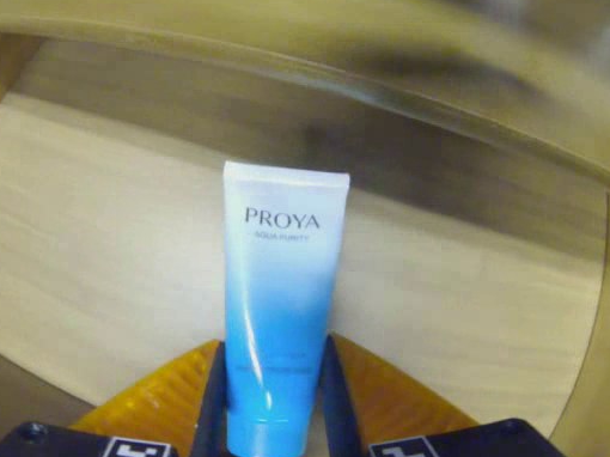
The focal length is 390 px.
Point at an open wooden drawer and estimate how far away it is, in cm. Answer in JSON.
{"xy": [66, 233], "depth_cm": 20.5}
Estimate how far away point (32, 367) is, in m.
0.173
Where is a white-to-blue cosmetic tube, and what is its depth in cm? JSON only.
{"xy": [279, 293], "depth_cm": 11.8}
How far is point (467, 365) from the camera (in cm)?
18.8
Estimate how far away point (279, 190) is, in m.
0.116
